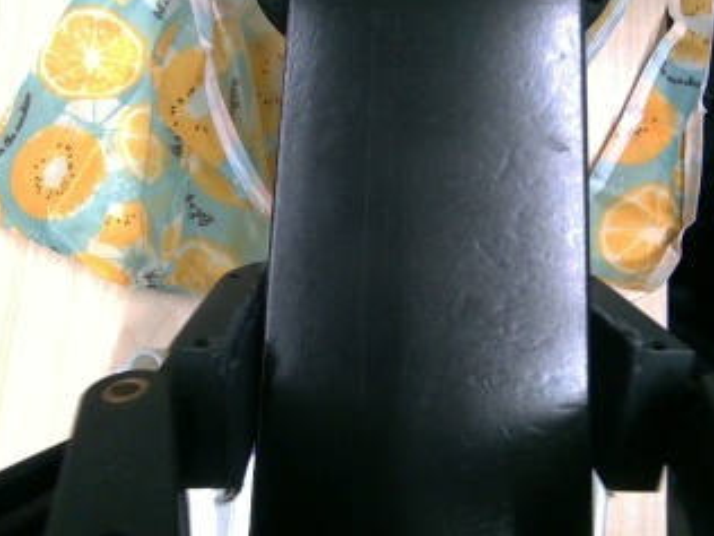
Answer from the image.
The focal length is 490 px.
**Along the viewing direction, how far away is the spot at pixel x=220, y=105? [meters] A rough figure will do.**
0.16

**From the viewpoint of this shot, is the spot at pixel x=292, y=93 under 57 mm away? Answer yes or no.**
no

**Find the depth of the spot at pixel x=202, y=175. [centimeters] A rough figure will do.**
18

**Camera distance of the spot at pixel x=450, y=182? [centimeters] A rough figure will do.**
8

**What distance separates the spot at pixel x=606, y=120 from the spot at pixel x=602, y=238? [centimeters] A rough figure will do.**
6

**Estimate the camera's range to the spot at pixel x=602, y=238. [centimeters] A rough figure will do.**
23

